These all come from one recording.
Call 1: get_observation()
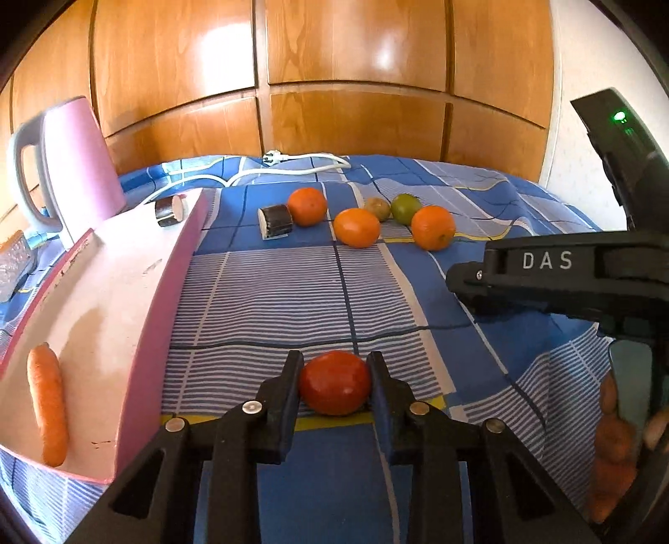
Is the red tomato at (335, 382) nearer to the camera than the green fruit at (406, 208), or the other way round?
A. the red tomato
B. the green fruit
A
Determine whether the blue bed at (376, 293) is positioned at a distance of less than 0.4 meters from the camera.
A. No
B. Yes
B
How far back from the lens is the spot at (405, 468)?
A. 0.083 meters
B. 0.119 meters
A
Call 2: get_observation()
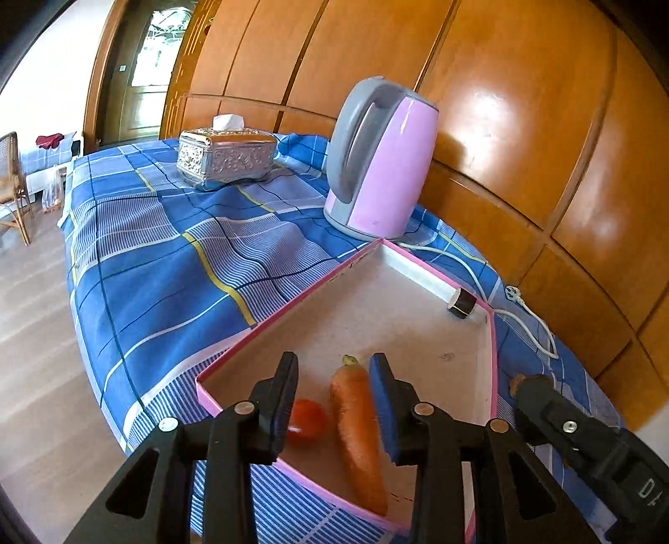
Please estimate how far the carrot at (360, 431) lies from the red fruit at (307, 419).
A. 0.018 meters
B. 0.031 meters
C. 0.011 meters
B
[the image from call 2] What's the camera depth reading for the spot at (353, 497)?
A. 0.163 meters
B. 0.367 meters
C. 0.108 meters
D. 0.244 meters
C
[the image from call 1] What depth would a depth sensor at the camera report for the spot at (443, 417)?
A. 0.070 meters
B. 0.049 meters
A
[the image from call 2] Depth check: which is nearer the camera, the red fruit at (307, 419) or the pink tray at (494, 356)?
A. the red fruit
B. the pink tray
A
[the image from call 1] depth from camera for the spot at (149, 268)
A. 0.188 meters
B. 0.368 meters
A
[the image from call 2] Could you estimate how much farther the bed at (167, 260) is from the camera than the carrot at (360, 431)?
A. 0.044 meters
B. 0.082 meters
B
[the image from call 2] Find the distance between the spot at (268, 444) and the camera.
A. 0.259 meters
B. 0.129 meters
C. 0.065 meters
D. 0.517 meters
C
